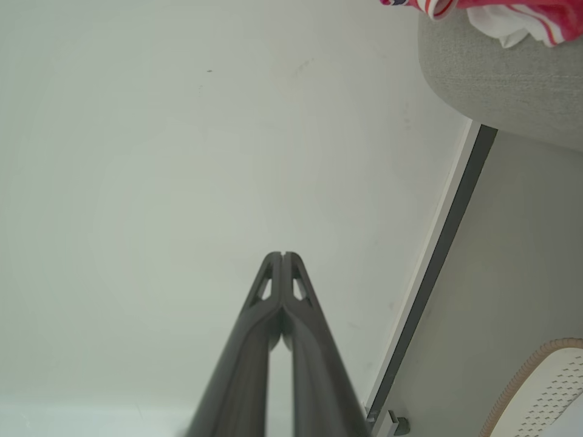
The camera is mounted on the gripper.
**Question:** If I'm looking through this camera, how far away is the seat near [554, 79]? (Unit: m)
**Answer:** 0.19

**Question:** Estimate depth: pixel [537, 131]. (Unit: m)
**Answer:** 0.25

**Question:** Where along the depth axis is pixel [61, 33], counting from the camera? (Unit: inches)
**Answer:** 20

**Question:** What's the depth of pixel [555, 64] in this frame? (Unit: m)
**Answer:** 0.18

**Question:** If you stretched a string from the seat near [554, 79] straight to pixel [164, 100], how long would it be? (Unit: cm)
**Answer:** 56

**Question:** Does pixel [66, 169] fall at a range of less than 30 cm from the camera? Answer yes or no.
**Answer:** no

